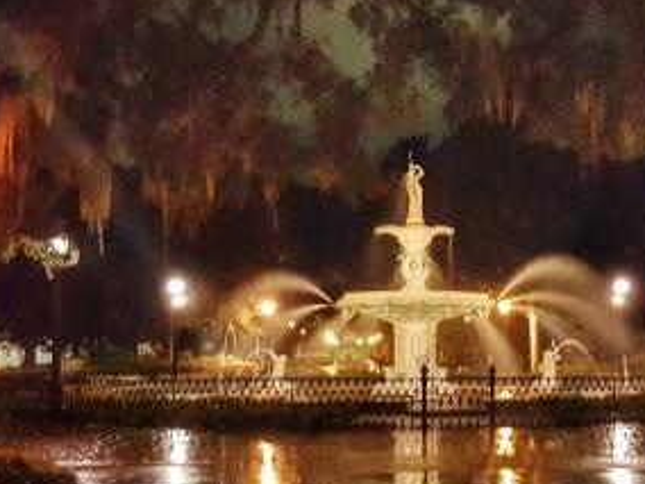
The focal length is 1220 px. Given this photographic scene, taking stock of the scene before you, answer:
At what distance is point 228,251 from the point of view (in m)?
58.9

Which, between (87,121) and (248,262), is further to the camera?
(248,262)

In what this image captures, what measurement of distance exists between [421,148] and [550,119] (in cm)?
1364

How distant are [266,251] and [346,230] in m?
8.49

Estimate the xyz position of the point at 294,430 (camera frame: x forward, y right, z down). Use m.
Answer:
(25.43, -0.57, 3.89)

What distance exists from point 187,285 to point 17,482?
4237 centimetres

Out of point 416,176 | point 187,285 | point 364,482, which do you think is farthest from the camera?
point 187,285

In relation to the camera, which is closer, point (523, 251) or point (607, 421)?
point (607, 421)

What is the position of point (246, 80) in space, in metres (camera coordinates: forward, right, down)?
(53.00, -3.25, -6.95)

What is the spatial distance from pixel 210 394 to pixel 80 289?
124ft

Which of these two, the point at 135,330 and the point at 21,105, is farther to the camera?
the point at 135,330

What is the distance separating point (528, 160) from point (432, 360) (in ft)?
96.1

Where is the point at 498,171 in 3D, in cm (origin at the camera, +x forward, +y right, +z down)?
(6165, 897, -360)

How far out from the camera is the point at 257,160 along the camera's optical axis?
59.5 m

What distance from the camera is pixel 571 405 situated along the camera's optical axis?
27114mm

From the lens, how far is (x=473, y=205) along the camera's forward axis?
59.7 m

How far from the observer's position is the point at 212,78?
171 ft

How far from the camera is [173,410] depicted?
2788 cm

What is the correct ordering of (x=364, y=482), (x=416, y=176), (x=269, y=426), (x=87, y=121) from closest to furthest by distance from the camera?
(x=364, y=482)
(x=269, y=426)
(x=416, y=176)
(x=87, y=121)

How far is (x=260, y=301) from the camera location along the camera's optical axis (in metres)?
58.0

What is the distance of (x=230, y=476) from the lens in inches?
671

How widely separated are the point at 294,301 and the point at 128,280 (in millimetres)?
9718

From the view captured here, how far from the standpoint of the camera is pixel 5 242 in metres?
36.6
